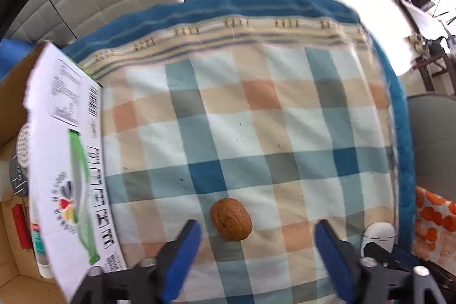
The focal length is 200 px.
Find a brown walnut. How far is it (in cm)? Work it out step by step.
Position in the image: (231, 219)
Edge pixels: (218, 200), (244, 239)
Apparent span = √((244 − 218)² + (239 − 200)²) = 47 px
Real span ≈ 4.1 cm
Depth = focal length × real span / apparent span = 200 × 4.1 / 47 = 17.4 cm
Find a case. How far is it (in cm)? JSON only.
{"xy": [378, 234], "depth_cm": 18.6}
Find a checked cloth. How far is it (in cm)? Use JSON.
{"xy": [255, 118], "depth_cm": 17.5}
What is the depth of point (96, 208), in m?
0.130
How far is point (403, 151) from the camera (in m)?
0.183
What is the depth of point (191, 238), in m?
0.099
